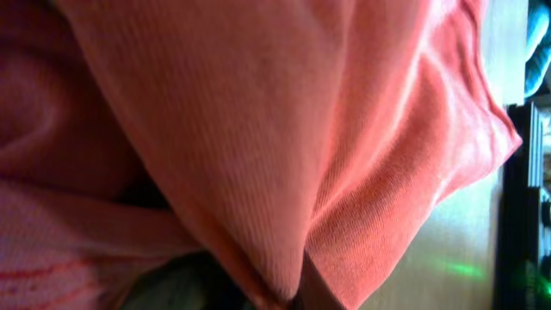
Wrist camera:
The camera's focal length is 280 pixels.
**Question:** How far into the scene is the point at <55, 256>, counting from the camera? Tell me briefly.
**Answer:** Roughly 63mm.

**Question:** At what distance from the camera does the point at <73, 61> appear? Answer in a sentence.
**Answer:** The depth is 63mm.

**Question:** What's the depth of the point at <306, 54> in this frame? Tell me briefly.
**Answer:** Roughly 88mm.

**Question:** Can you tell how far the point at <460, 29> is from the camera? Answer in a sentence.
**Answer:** Its depth is about 229mm.

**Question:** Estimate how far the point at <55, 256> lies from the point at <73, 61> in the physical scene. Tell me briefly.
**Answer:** Just about 45mm.

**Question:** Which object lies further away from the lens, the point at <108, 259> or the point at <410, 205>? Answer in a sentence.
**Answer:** My answer is the point at <410, 205>.

